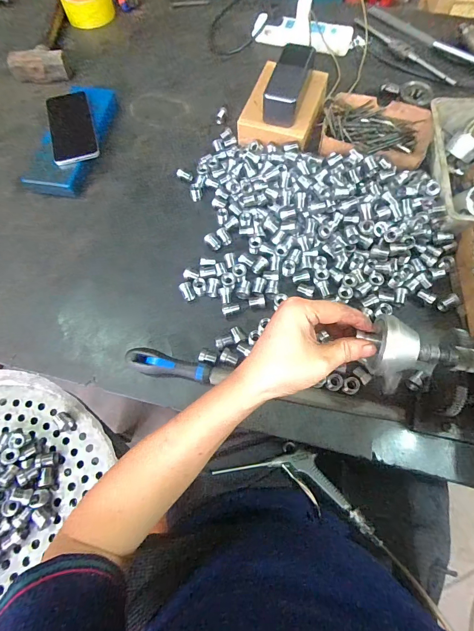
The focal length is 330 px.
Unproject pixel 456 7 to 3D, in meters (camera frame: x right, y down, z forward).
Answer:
(1.028, -1.444, 1.555)

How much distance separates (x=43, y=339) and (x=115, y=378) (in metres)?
0.130

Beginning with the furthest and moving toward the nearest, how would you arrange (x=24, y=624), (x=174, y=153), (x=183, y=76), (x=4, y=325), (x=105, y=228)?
(x=183, y=76)
(x=174, y=153)
(x=105, y=228)
(x=4, y=325)
(x=24, y=624)

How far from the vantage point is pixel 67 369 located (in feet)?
1.505

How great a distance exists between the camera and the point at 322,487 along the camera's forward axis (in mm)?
501

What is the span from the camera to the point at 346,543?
1.355 ft

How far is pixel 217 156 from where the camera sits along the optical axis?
23.21 inches

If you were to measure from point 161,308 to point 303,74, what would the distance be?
1.457ft

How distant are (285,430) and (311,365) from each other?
7.94 inches

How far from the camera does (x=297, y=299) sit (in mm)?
274

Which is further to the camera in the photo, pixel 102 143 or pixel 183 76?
pixel 183 76

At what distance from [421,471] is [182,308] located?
37.6cm

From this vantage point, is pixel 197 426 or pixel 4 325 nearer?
pixel 197 426

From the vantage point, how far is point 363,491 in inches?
20.30

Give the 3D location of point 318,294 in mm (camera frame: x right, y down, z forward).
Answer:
(118, -30, 482)

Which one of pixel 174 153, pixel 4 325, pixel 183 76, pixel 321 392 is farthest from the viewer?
pixel 183 76

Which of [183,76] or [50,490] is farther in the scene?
[183,76]

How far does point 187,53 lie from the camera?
727 mm

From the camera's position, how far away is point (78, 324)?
1.611ft

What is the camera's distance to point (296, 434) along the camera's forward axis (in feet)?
1.400

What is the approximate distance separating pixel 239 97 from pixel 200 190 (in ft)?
0.930

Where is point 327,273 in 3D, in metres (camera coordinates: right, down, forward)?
(0.133, -0.061, 0.489)

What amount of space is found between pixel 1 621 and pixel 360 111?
767 millimetres
